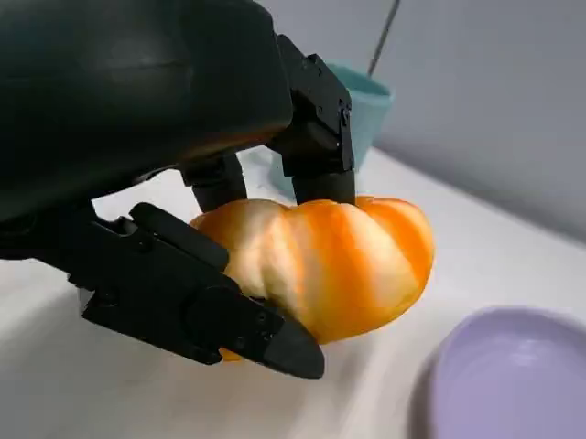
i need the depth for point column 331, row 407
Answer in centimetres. 15.8cm
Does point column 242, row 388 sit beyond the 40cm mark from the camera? no
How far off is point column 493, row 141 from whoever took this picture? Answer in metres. 0.349m
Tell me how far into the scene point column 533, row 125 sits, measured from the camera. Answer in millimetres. 328mm
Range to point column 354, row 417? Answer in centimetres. 15.6cm
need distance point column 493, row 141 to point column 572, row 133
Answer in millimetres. 63mm
